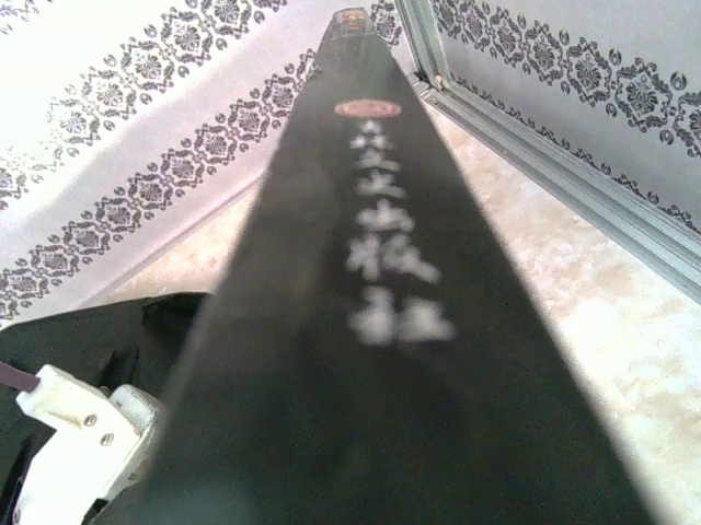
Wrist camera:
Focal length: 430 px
> Give me the range from the camera to point <41, 181>. I need it in mm.
approximately 560 millimeters
> Length of the straight line joining point <41, 181> and point <612, 72>? I need it in mm.
approximately 665 millimeters
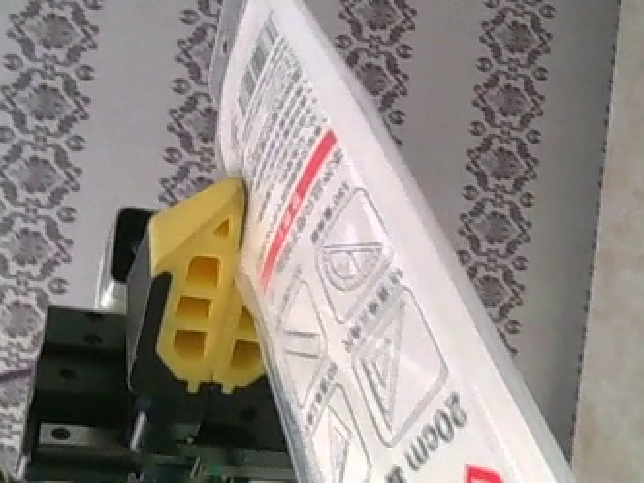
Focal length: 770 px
> Give me the range from the camera to point <584, 154>. I need it in mm.
approximately 708 millimeters
> Length of the straight line joining point <637, 355> and point <262, 268>? I need it in mm.
approximately 432 millimeters
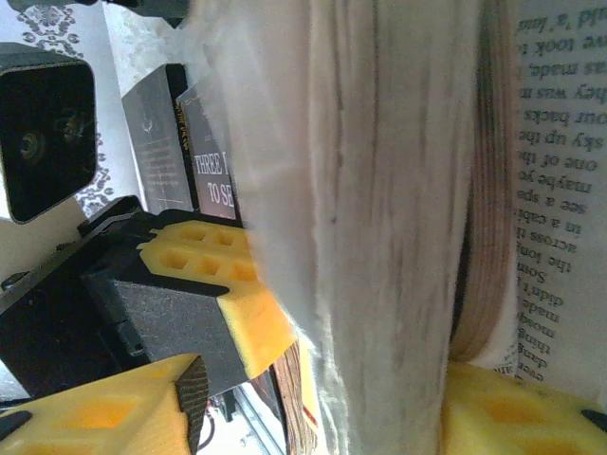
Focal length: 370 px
> Give me the range from the camera to point <181, 42>. I need it in mm.
approximately 266 millimeters
> Length of the straight line joining point <542, 419> and point <432, 313>? I need it in mm.
approximately 24 millimeters
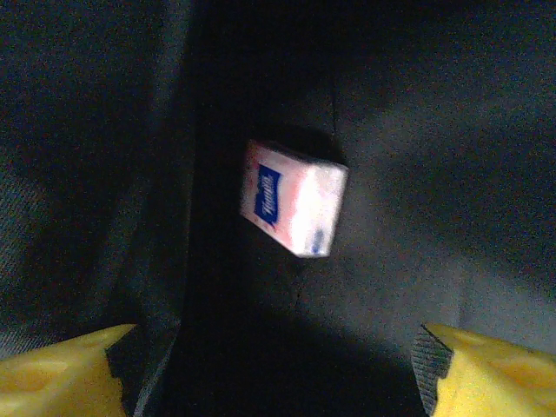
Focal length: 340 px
> Give me the range from the camera to point <473, 369>. I need it in mm.
approximately 67 millimeters
> Length of the straight line joining point <52, 365> and point <515, 357>? I need it in mm.
approximately 97 millimeters
